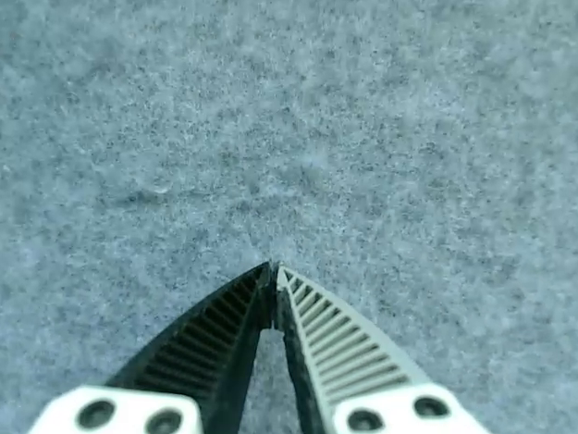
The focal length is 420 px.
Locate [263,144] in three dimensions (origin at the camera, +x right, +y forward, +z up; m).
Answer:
(-0.008, 0.135, 0.023)

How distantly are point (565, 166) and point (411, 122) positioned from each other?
5.1cm

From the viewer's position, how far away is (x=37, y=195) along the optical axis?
13.6 cm

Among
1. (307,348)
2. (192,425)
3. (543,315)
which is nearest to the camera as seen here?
(192,425)

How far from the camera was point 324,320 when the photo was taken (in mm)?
100

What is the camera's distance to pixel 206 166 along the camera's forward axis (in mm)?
135

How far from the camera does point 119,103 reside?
137 millimetres

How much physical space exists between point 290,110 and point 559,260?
9.8cm

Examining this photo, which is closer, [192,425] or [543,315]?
[192,425]

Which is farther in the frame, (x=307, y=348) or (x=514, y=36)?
(x=514, y=36)

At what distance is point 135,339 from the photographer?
0.133 meters

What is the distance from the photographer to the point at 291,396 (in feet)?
0.429

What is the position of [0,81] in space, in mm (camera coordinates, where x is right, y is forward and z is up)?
(-95, 138, 44)

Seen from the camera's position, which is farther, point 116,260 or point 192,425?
point 116,260

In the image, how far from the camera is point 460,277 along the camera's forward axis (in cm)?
13.2

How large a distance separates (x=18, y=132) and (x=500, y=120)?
0.156m

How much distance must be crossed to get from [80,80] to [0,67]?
0.092ft

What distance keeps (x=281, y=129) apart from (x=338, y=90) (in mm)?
22

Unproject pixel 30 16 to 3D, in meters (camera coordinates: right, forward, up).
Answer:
(-0.086, 0.139, 0.066)

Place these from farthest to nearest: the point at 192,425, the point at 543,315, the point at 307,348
the point at 543,315 > the point at 307,348 > the point at 192,425

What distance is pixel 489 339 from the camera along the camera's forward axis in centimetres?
13.1

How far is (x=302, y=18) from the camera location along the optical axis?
0.137 metres
